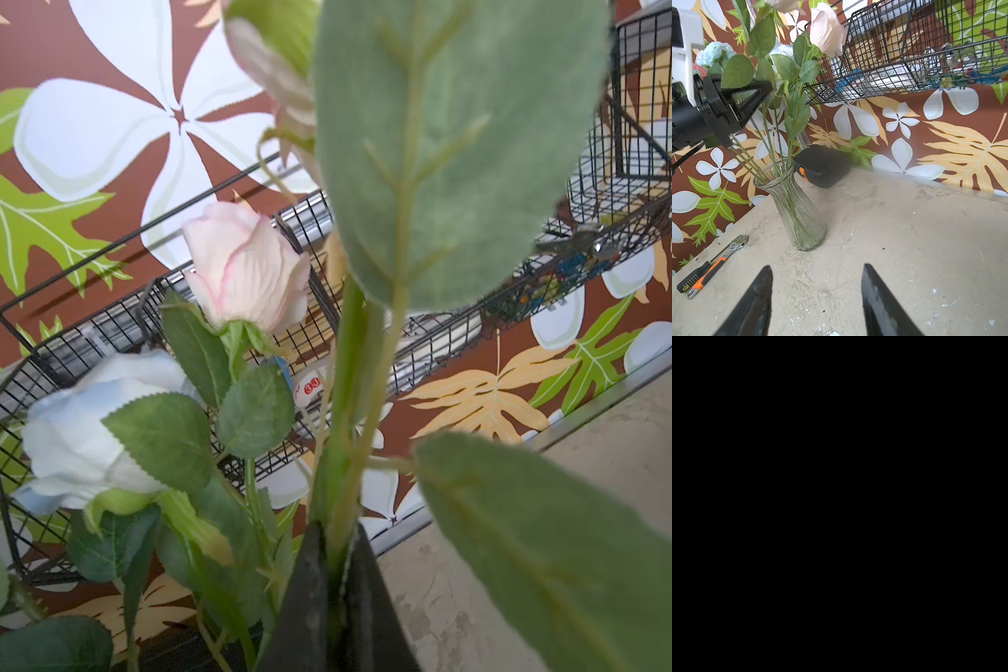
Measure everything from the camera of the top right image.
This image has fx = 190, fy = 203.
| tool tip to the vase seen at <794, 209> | 34.5 cm |
